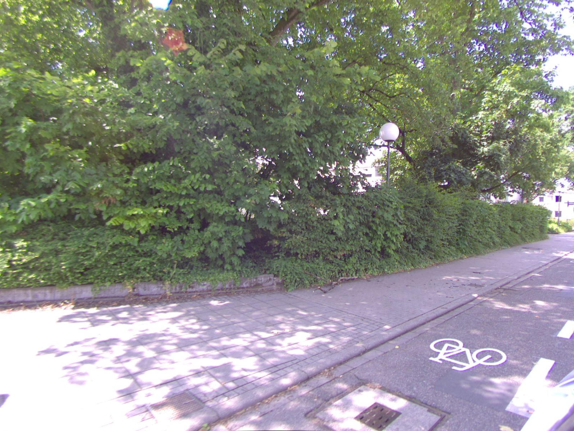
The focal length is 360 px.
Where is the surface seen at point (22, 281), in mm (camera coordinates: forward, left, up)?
(4896, 3682, -875)

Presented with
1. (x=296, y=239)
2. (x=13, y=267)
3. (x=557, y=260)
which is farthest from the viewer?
(x=557, y=260)

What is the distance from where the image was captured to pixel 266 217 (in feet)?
21.0

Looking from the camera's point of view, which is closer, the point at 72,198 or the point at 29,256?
the point at 29,256

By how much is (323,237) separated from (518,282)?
482 cm

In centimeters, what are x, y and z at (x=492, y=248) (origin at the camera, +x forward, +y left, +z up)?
(1431, -813, -126)

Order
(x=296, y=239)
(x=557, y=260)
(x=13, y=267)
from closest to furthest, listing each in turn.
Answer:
(x=13, y=267) → (x=296, y=239) → (x=557, y=260)

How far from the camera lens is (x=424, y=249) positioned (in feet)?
33.7

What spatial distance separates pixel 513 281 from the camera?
27.3ft

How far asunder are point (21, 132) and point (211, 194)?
3.13 meters

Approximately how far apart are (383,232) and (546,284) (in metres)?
3.58

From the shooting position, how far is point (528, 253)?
13.6 metres

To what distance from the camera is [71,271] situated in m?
5.15

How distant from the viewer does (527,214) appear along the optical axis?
61.3ft

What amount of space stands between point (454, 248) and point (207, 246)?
29.9 feet

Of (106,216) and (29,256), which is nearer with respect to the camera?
(29,256)

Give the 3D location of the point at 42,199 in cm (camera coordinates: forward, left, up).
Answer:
(526, 367, 23)

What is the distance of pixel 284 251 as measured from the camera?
6974 mm

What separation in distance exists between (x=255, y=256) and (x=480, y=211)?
10021mm

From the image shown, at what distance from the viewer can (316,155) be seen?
713 cm

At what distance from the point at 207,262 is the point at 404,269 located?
17.1ft

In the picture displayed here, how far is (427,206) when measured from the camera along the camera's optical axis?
33.2 ft
